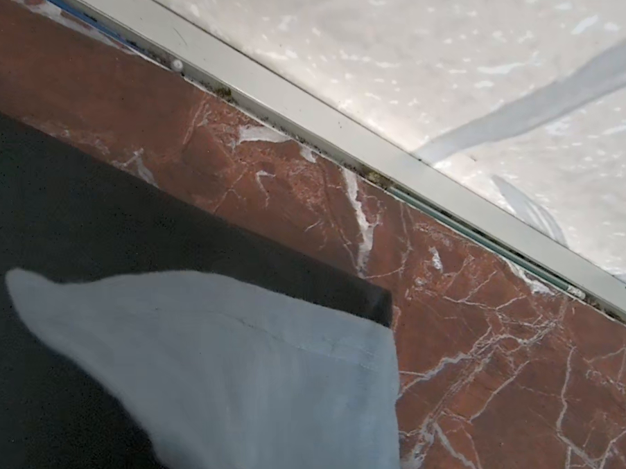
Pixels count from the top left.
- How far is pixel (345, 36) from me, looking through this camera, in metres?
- 0.247 metres.
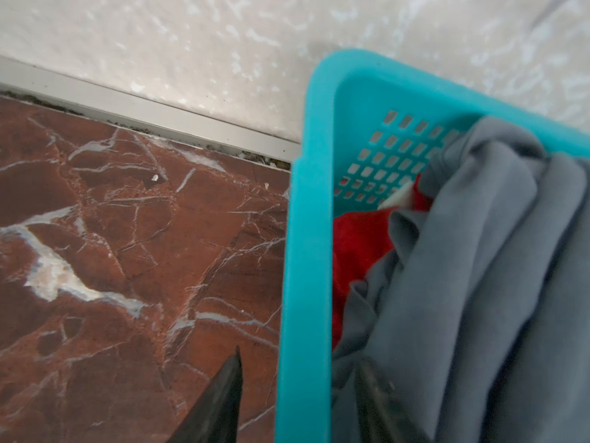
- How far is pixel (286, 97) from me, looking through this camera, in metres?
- 0.203 metres.
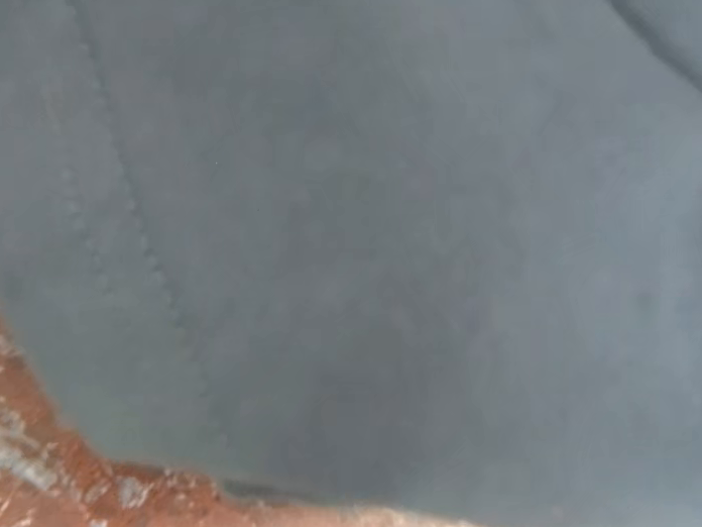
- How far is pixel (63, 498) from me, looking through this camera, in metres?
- 0.111 metres.
